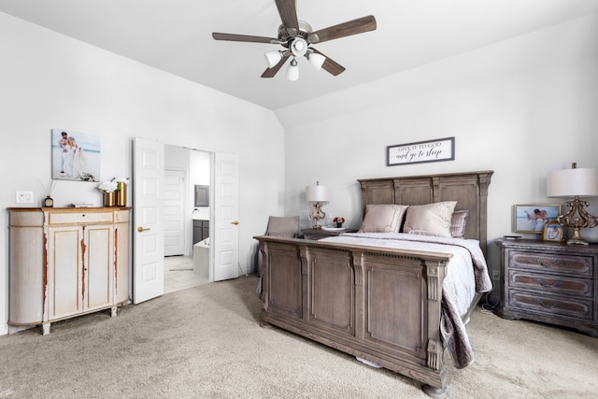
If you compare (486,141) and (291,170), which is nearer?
(486,141)

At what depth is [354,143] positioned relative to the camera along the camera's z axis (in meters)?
4.79

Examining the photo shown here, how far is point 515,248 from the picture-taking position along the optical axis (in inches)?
115

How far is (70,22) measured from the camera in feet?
9.45

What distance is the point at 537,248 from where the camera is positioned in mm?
2797

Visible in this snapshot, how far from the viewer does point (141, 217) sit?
11.8 feet

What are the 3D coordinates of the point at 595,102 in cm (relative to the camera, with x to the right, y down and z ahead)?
(310, -102, 293)

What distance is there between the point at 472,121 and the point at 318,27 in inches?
90.9

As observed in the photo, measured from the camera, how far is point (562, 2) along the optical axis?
2547mm

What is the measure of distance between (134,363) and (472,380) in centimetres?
249

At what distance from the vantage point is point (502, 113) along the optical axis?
135 inches

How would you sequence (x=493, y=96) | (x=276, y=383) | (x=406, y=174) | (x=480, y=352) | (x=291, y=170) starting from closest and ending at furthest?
(x=276, y=383) < (x=480, y=352) < (x=493, y=96) < (x=406, y=174) < (x=291, y=170)

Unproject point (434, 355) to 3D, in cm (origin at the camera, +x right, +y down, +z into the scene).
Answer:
(87, 100, 179)

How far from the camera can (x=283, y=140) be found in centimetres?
584

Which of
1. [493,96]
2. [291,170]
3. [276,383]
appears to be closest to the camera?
[276,383]

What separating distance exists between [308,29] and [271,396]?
9.07 feet

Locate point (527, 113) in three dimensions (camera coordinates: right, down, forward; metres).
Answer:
(2.67, -1.00, 3.27)

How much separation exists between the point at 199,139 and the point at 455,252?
3791 mm

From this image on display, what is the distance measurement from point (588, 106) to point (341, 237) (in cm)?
295

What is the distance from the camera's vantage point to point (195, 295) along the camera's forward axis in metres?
3.83

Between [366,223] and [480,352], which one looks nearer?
[480,352]

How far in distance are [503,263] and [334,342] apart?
2.09 meters

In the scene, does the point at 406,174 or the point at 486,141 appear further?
the point at 406,174
